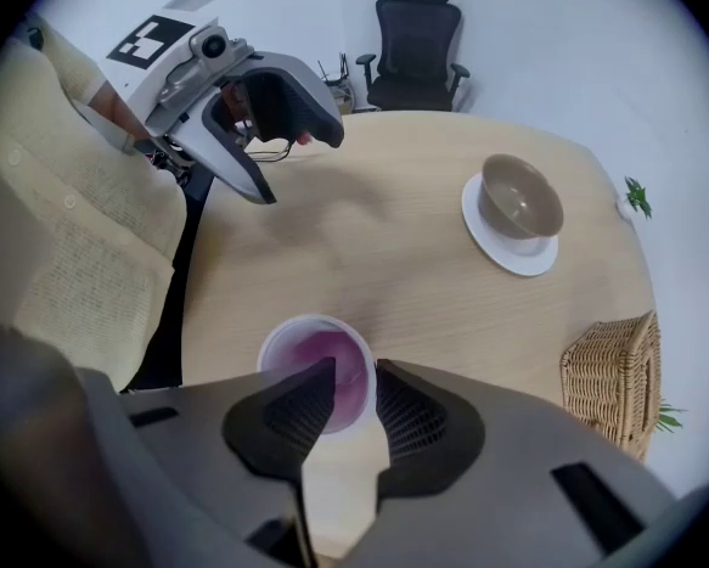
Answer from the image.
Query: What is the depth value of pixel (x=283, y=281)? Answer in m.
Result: 0.204
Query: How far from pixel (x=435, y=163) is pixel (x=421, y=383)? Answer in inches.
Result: 11.0
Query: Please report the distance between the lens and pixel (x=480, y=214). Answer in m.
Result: 0.191
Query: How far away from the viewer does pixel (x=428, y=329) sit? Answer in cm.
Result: 17.8
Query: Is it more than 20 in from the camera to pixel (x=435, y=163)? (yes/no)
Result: No.
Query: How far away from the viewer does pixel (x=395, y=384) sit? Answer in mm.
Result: 90
